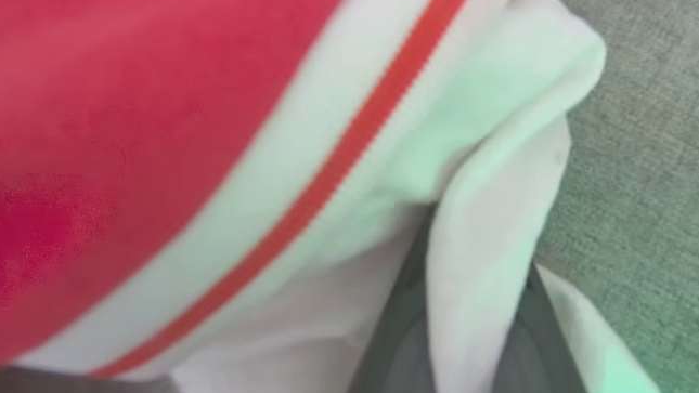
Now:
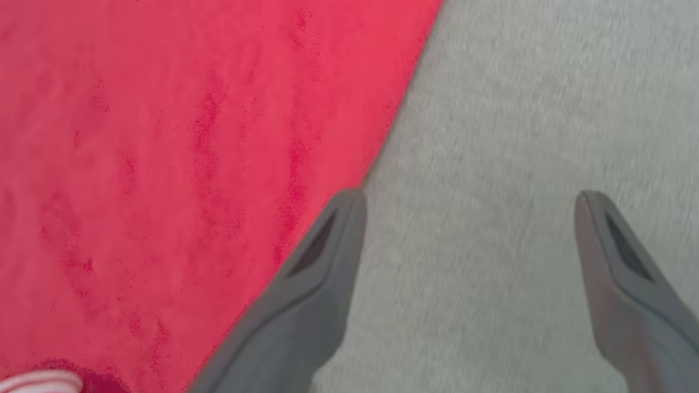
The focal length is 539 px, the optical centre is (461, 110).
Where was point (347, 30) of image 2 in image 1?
out of view
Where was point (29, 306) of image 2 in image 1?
out of view
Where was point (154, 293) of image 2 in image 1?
out of view
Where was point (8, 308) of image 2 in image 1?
out of view
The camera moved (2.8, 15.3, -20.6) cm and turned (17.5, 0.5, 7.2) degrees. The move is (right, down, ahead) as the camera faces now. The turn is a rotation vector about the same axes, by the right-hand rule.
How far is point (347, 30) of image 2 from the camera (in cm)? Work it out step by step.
In image 1: out of view, so can't triangulate
Estimated depth ≈ 27.9 cm
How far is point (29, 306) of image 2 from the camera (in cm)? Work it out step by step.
In image 1: out of view, so can't triangulate
Estimated depth ≈ 22.9 cm
